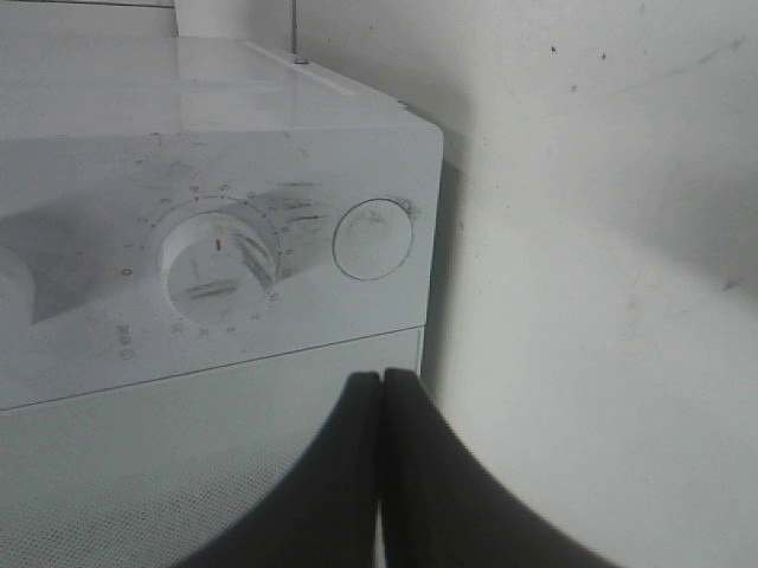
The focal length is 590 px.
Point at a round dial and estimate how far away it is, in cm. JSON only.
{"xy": [217, 263], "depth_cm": 19.4}
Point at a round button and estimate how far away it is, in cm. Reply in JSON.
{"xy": [374, 233], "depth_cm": 23.5}
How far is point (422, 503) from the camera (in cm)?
7.2
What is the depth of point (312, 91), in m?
0.271
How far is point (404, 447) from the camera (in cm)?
8.7
